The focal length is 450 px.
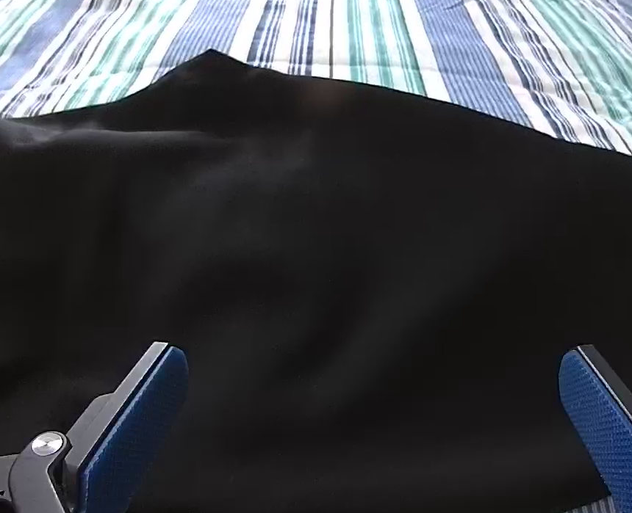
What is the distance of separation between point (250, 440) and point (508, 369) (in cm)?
9.9

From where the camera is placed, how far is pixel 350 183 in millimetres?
210

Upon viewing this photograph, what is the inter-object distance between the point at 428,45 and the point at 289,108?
156 millimetres

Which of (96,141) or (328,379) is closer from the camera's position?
(328,379)

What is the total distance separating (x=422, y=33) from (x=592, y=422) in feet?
1.075

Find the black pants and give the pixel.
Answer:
[347, 291]

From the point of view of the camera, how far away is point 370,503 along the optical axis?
13.4cm

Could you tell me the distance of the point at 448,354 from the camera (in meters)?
0.164

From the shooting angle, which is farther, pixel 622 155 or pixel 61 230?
pixel 622 155

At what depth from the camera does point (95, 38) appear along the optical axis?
1.102 feet

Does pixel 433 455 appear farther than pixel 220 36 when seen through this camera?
No

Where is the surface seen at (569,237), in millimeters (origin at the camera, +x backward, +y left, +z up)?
(-194, -121, 8)

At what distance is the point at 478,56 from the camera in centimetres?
31.0

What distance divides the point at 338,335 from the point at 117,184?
126 millimetres

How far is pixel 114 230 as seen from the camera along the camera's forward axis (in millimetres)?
189

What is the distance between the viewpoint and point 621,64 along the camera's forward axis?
0.326m

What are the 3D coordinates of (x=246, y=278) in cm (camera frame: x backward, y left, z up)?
(-17.9, 2.8, -0.9)

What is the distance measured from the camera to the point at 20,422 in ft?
0.461
